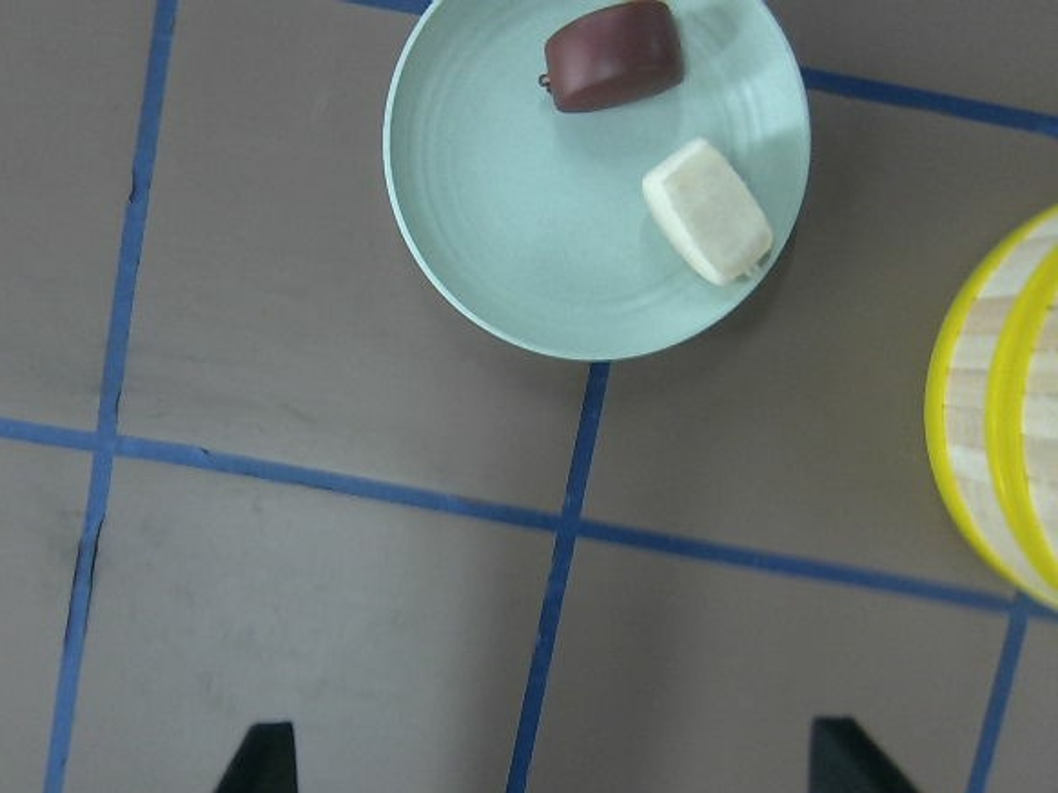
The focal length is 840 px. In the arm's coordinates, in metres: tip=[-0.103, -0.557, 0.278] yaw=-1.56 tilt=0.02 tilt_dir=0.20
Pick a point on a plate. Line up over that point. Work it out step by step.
Plate: at (516, 195)
Spot straight below the gripper: (509, 506)
Error right in the image ≈ 0.005 m
Error up in the image ≈ 0.156 m
Image right, in the arm's axes = (cos(yaw), sin(yaw)) = (cos(-1.56), sin(-1.56)) = (0.011, -1.000)
Image up, in the arm's axes = (-sin(yaw), cos(yaw)) = (1.000, 0.011)
Move = error right * image right + error up * image up = 0.005 * (0.011, -1.000) + 0.156 * (1.000, 0.011) = (0.156, -0.003) m
New position = tip + move = (-0.103, -0.557) + (0.156, -0.003) = (0.053, -0.560) m
Length of the move = sqrt(0.156^2 + (-0.003)^2) = 0.156 m
Lined up to begin with (within 0.02 m)? 0.156 >= 0.02, so no
